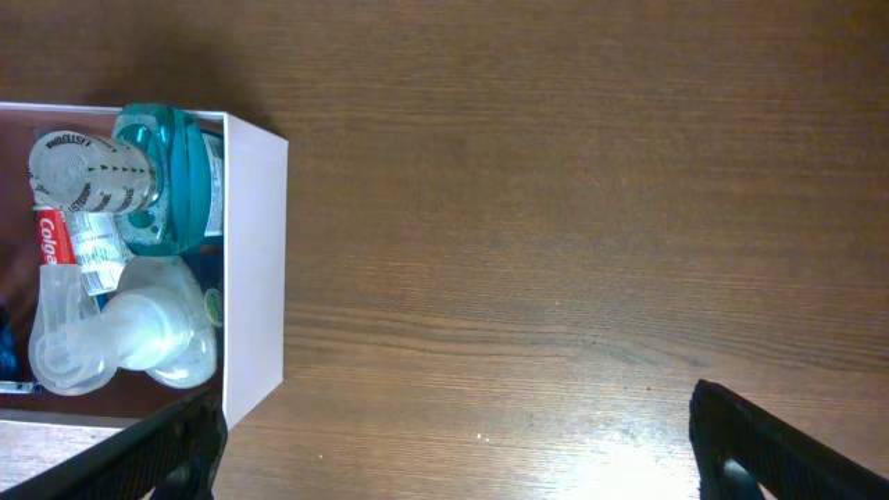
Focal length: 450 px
Q1. How far is the teal mouthwash bottle at (140, 174) from the end effector fingertips, in inches?
A1. roughly 7.3 inches

